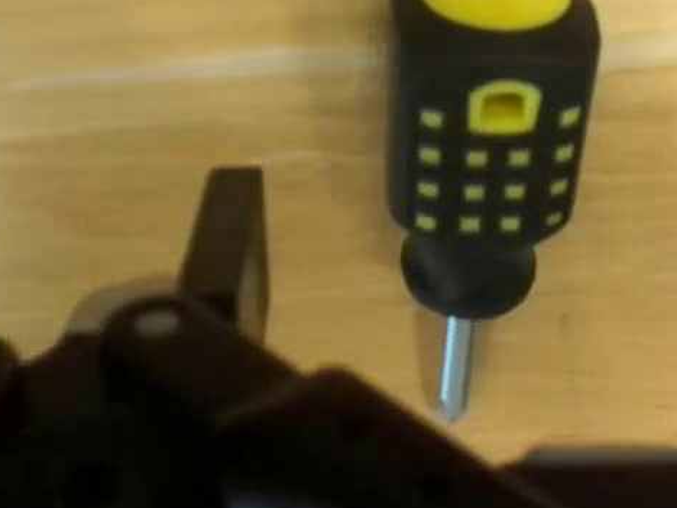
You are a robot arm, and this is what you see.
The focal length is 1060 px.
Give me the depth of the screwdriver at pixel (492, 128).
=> 17.2 centimeters
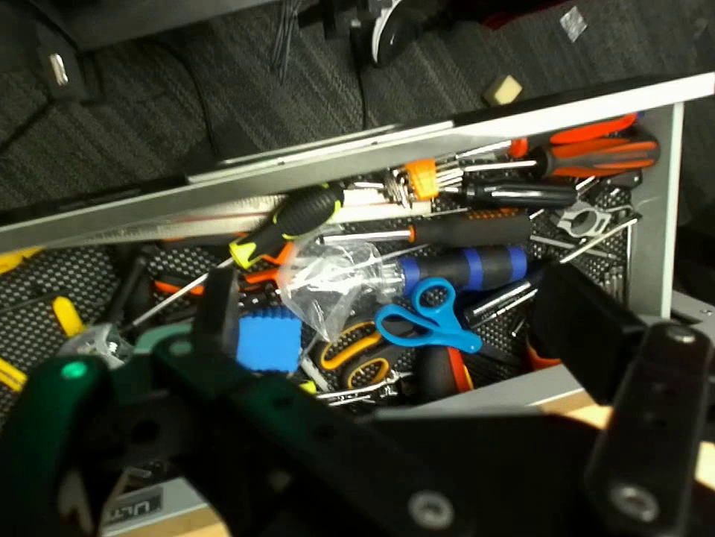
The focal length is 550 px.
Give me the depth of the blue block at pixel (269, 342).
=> 45.2 centimeters
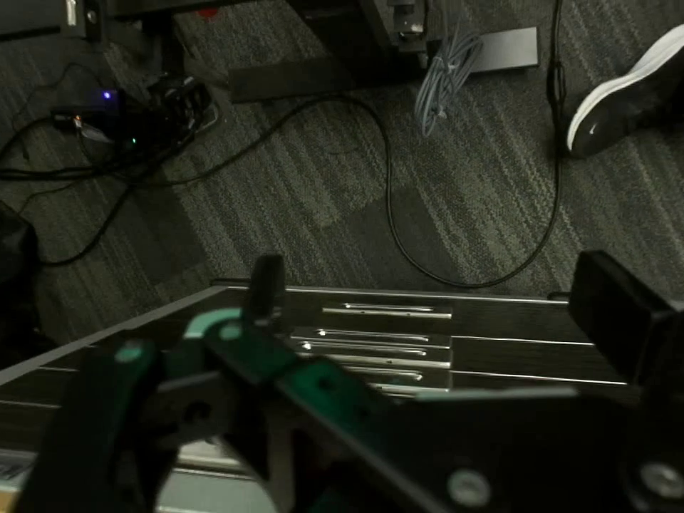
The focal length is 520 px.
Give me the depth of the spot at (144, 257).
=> 137.5 centimeters
